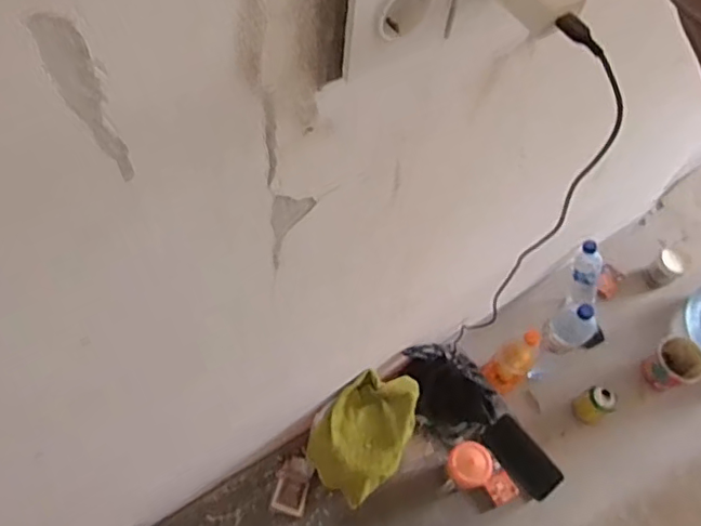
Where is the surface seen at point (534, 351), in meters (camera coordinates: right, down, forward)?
(0.382, 0.182, 1.286)

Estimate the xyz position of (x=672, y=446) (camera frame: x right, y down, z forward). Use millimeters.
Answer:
(697, 397, 1358)

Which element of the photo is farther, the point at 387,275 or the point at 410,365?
the point at 410,365

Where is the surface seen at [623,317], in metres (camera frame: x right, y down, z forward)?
(0.654, 0.130, 1.493)

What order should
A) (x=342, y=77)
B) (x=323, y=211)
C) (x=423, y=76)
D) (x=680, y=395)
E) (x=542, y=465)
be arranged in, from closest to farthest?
(x=342, y=77)
(x=423, y=76)
(x=323, y=211)
(x=542, y=465)
(x=680, y=395)

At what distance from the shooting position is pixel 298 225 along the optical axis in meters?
0.560

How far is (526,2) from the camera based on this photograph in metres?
0.402

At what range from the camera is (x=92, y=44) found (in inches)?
11.41

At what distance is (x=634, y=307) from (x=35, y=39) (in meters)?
1.484

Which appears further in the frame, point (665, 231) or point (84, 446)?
point (665, 231)

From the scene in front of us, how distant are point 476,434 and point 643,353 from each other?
517 mm

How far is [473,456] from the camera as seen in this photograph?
1136 millimetres

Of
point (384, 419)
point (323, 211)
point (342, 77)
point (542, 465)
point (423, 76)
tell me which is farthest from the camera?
point (542, 465)

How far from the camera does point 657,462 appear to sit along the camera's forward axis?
1.341 m

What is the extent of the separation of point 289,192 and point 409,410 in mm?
700

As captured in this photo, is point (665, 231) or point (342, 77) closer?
point (342, 77)

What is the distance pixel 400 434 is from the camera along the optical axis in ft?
3.620

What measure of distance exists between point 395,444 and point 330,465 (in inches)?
4.77

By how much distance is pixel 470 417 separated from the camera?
1.239m

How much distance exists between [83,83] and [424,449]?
1.102 meters

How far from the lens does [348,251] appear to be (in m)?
0.667

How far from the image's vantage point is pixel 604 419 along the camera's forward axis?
136.8 cm

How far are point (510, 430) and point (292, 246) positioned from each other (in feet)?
2.689
